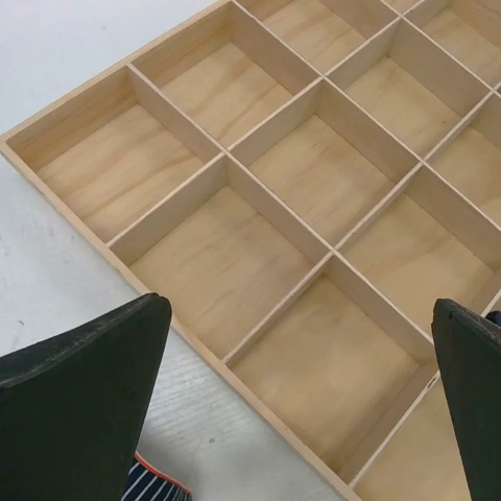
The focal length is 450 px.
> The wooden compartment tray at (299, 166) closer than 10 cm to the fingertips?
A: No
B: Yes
A: No
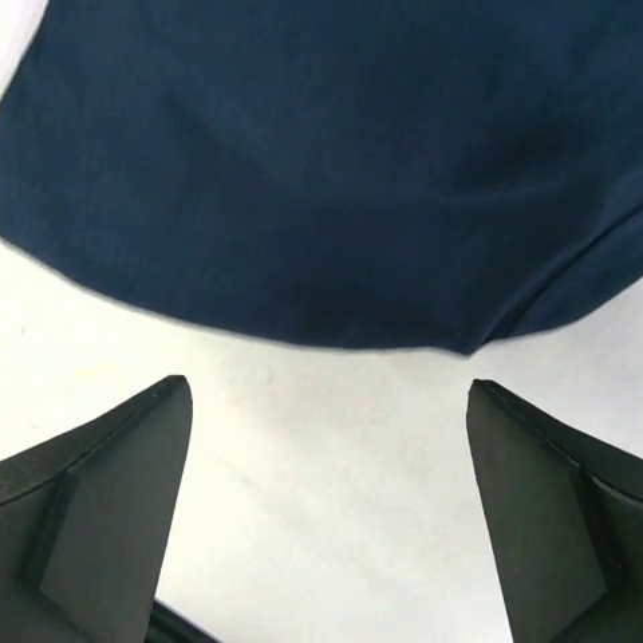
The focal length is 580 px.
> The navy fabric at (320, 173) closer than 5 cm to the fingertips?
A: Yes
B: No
B: No
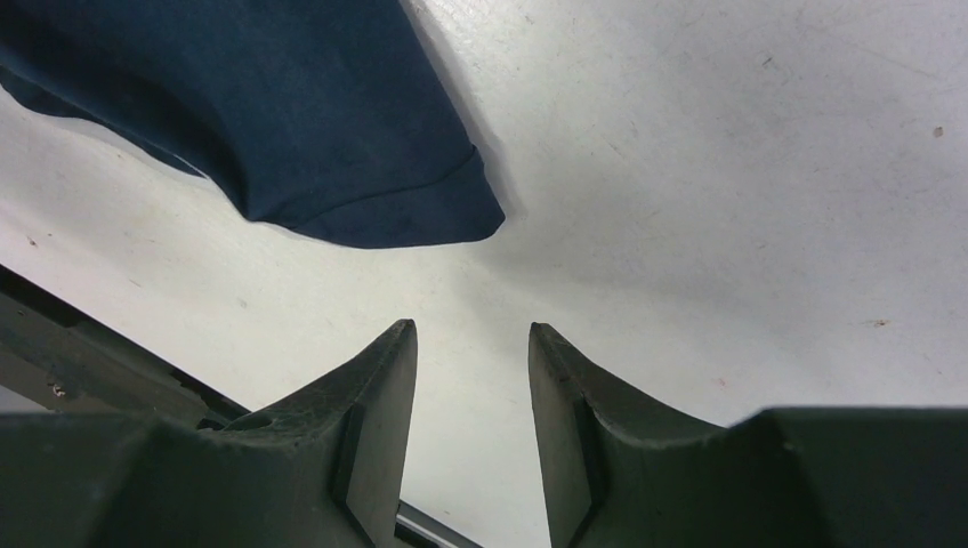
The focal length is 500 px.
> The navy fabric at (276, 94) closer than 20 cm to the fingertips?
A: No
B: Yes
B: Yes
